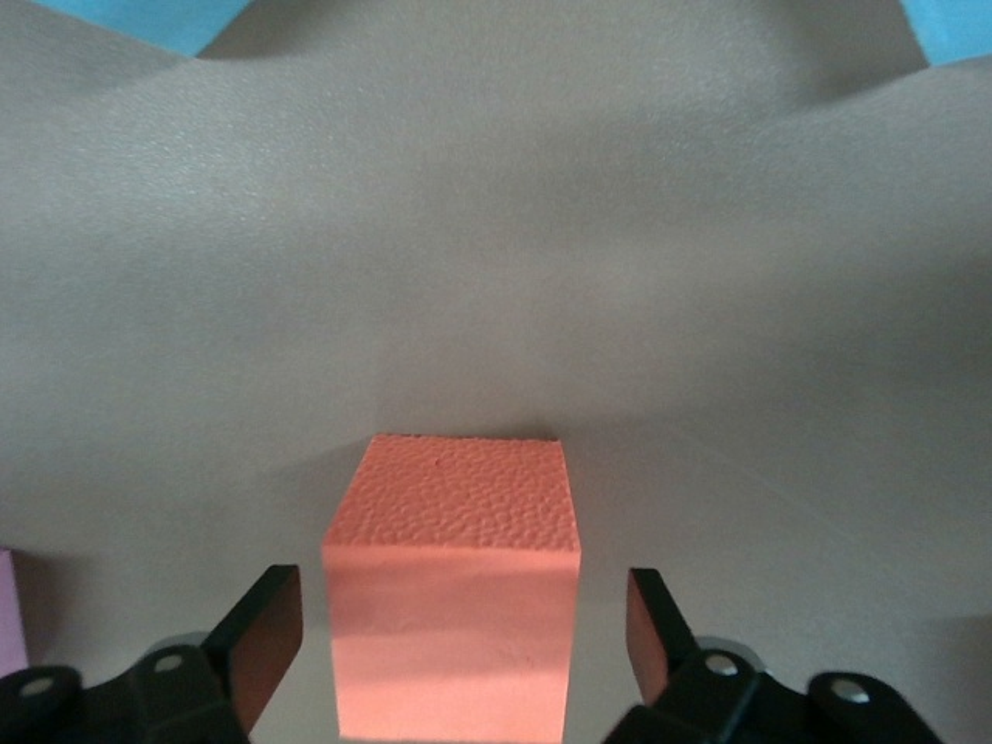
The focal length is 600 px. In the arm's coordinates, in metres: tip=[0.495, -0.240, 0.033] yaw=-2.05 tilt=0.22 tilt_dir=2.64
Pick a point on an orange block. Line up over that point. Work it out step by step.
Orange block: at (453, 595)
Spot straight below the gripper: (463, 605)
Offset right in the picture ≈ 0.000 m
Offset up in the picture ≈ 0.019 m
Picture right, in the arm's axes = (cos(yaw), sin(yaw)) = (cos(-2.05), sin(-2.05)) = (-0.461, -0.887)
Picture up, in the arm's axes = (-sin(yaw), cos(yaw)) = (0.887, -0.461)
Move = offset right × picture right + offset up × picture up = 0.000 × (-0.461, -0.887) + 0.019 × (0.887, -0.461) = (0.017, -0.009) m
Goal = tip + move = (0.495, -0.240) + (0.017, -0.009) = (0.512, -0.249) m
Length of the move = √(0.017² + (-0.009)²) = 0.019 m
Lined up already (within 0.02 m)? 0.019 < 0.02, so yes
